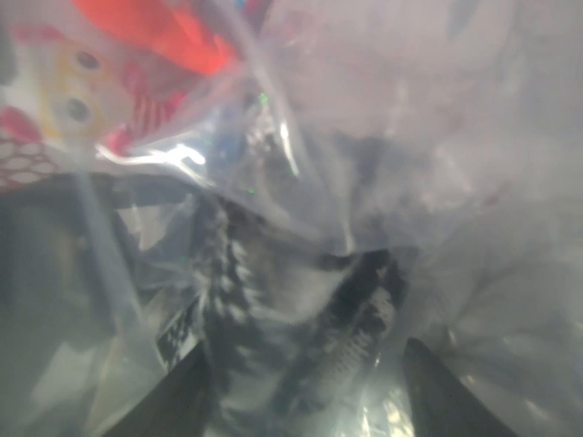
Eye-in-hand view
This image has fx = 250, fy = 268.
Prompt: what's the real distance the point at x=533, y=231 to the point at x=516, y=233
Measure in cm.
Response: 0.5

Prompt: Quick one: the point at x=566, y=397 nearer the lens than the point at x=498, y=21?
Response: Yep.

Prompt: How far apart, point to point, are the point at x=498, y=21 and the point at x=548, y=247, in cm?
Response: 9.8

